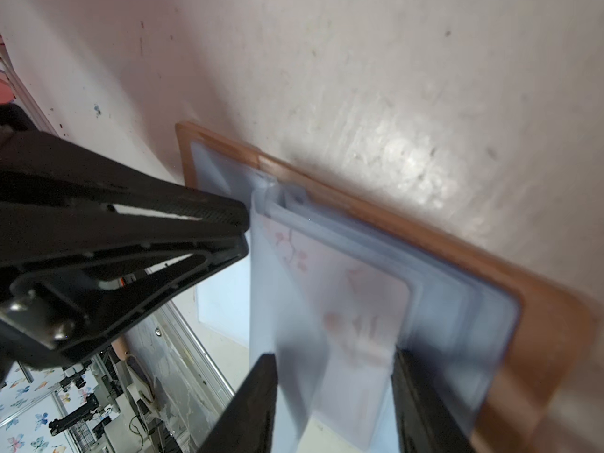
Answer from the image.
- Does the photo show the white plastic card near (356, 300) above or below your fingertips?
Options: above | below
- above
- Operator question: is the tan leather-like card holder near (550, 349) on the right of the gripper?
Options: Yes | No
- Yes
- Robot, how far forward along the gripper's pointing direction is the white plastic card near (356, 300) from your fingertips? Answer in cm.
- 1.4 cm
